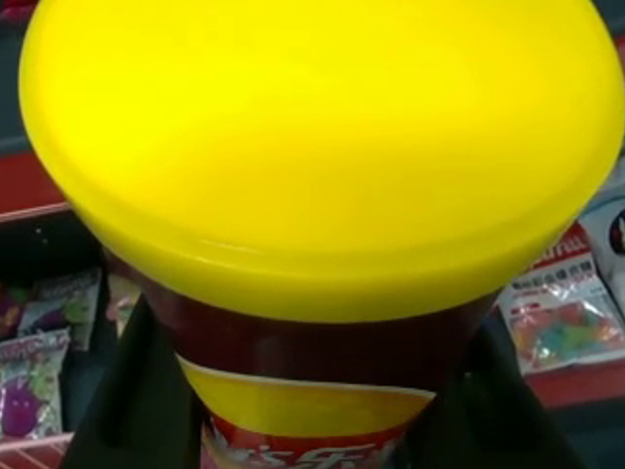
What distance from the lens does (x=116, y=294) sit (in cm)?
77.4

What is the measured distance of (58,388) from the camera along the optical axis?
68.7 centimetres

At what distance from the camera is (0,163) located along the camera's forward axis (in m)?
0.370

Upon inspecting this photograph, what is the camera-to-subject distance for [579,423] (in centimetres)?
104.1

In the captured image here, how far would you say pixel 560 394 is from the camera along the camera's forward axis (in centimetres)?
69.1

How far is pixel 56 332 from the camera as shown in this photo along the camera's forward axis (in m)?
0.729

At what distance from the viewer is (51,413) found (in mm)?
671
